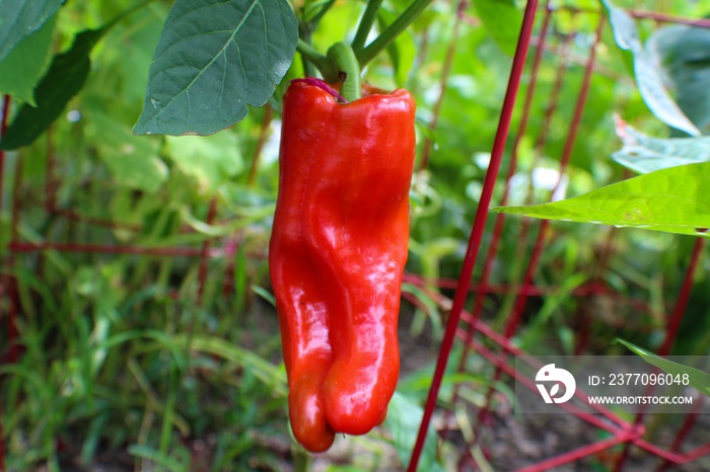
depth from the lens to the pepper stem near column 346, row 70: 12.9 in
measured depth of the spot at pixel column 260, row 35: 12.0 in
